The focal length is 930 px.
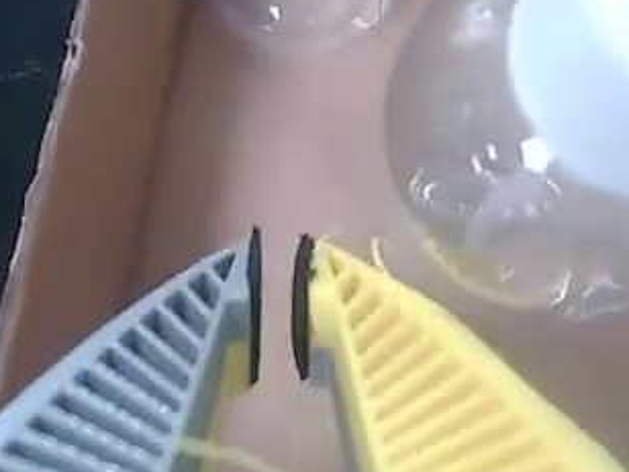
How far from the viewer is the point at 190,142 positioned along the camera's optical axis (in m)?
0.181

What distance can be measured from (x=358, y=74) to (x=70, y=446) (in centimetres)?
10.5

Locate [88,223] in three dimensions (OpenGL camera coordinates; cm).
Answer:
(-3.5, 0.2, -14.9)

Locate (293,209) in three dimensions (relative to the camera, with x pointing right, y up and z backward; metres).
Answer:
(-0.004, 0.005, -0.177)

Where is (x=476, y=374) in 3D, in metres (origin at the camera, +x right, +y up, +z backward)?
(0.017, -0.015, -0.101)

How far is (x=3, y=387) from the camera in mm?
127

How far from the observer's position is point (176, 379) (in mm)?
106

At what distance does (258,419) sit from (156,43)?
0.070 metres

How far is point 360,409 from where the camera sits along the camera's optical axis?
0.332ft

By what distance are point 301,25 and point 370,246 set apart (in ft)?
0.142

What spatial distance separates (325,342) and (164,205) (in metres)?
0.073

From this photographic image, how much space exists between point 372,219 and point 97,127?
0.185 ft

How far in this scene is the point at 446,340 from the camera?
0.350 ft

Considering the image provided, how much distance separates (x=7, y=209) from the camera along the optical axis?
0.182 metres

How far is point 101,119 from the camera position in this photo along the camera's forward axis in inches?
5.71

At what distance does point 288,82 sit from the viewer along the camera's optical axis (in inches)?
7.12

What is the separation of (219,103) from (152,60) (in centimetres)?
1.9

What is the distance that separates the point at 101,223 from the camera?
0.508 feet
